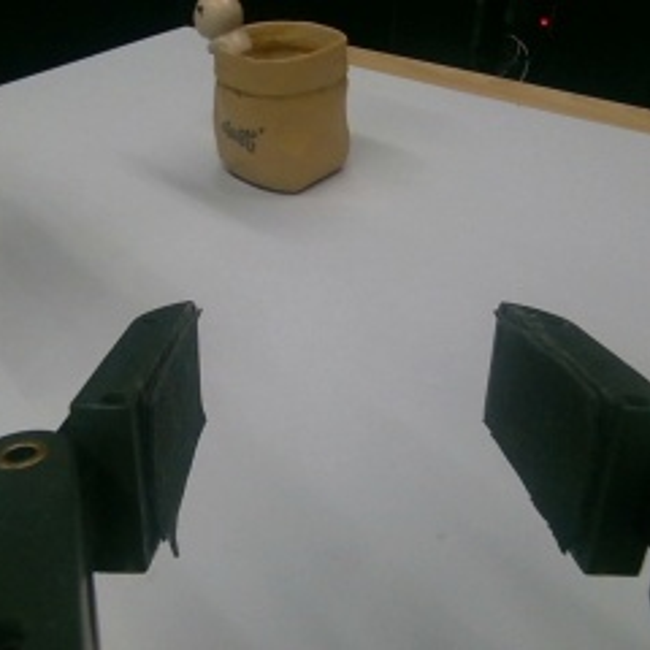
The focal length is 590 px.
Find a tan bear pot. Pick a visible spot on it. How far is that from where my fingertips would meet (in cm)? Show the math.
Where the fingertips would meet: at (340, 359), depth ≈ 11.2 cm
Tan bear pot: at (280, 82), depth ≈ 30.6 cm
Ahead = object depth − fingertip depth = 30.6 − 11.2 = 19.4 cm
Right of the fingertips ≈ -1.6 cm
Down from the fingertips ≈ -13.2 cm
Total distance = √(ahead² + right² + down²) = √(19.4² + (-1.6)² + (-13.2)²) = 23.5 cm
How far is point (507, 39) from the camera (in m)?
1.665
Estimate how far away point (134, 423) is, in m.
0.069
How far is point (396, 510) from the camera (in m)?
0.187
